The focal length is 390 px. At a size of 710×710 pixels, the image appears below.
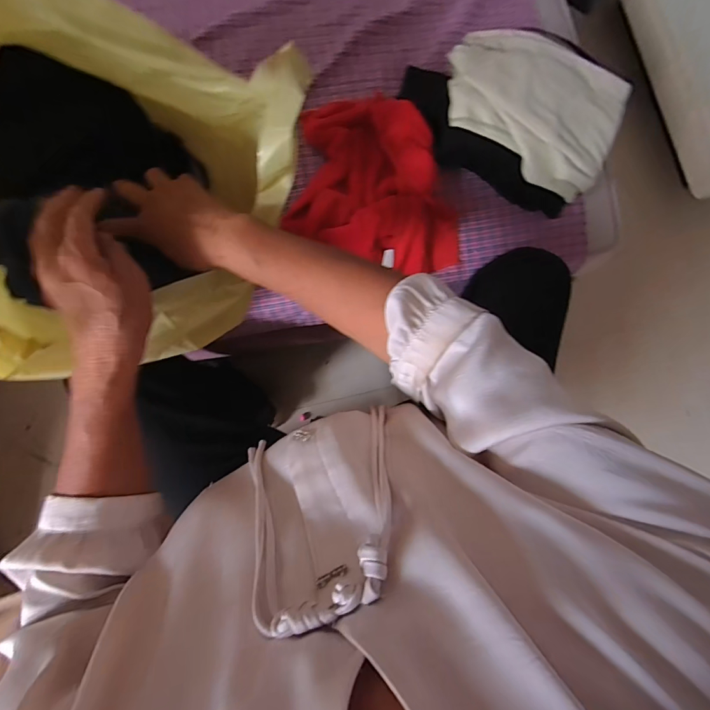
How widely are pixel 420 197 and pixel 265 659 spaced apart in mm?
488

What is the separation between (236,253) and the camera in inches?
13.23

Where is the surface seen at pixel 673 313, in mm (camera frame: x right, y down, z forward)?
(956, -123, 1159)

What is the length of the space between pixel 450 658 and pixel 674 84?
1368mm

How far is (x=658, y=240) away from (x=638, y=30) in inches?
22.02

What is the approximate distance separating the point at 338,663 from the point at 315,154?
0.576 meters

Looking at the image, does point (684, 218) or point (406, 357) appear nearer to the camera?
point (406, 357)

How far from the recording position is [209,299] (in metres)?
0.400

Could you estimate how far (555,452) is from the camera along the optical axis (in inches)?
8.03

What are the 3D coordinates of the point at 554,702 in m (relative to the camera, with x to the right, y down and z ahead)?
(0.064, 0.112, 0.124)

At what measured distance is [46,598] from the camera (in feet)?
0.920

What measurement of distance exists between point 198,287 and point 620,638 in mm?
402

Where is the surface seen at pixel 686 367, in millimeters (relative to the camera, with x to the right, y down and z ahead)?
(974, 36, 1134)

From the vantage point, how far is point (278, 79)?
0.342 meters

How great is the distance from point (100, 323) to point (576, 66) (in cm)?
63.1

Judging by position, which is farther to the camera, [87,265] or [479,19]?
[479,19]

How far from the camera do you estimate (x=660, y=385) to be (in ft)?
3.760

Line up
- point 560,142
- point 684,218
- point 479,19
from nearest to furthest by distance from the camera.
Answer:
point 560,142
point 479,19
point 684,218

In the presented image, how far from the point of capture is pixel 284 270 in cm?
32.3

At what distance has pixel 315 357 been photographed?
923 millimetres

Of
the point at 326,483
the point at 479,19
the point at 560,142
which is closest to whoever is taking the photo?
the point at 326,483

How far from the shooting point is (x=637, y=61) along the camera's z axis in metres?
1.040

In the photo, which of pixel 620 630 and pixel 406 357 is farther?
pixel 406 357
